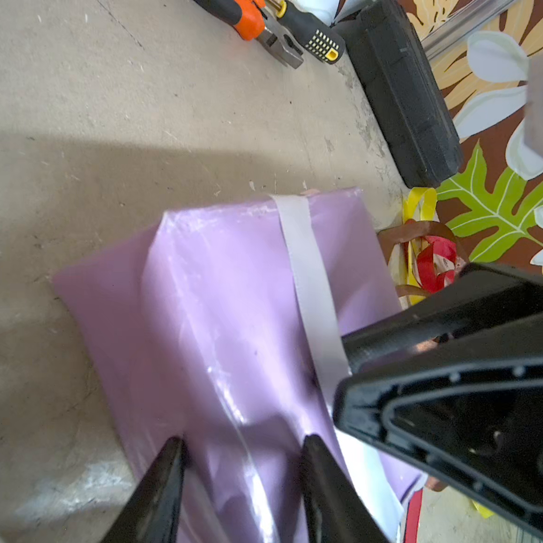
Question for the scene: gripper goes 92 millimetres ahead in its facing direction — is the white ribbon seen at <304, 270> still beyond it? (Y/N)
N
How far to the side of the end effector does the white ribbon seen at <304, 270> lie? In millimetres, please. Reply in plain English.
The sideways correction needed to align the end effector with the white ribbon seen at <304, 270> is 21 millimetres to the right.
